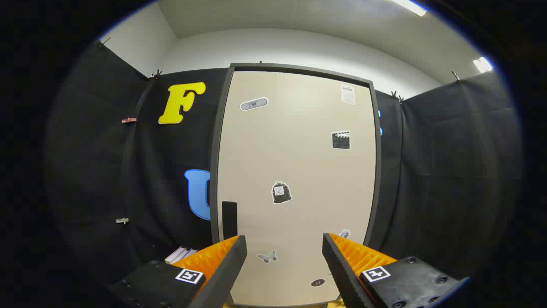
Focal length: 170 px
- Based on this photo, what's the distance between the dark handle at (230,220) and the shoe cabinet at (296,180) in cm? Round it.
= 17
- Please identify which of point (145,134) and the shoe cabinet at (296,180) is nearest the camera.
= shoe cabinet at (296,180)
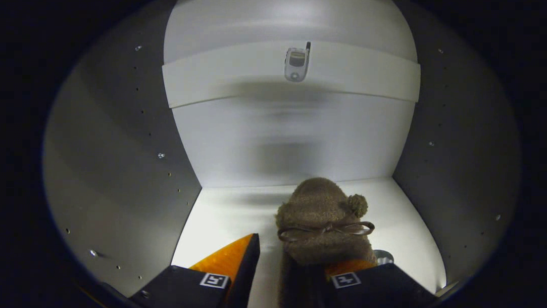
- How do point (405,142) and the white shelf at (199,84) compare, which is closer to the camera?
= white shelf at (199,84)
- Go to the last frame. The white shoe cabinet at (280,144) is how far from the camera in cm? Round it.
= 21
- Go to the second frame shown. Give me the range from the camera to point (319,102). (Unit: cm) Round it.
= 18
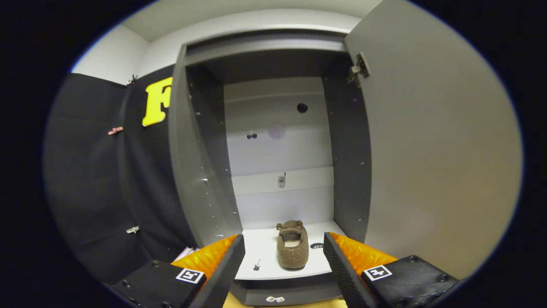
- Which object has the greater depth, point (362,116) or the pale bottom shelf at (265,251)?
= pale bottom shelf at (265,251)
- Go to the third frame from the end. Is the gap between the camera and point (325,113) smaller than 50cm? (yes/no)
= Yes
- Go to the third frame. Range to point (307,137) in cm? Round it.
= 53
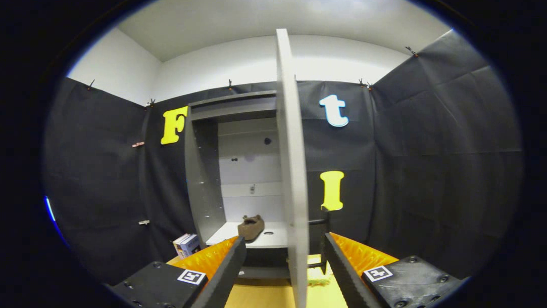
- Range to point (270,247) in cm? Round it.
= 50
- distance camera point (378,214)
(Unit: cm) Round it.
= 97
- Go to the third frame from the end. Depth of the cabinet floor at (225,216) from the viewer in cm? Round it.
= 20
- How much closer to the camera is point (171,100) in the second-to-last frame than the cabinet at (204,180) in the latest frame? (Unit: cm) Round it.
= 40
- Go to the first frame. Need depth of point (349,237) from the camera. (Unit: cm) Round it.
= 30
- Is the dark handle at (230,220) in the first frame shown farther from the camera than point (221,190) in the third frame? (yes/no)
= No
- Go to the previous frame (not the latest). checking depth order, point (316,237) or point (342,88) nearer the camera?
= point (342,88)
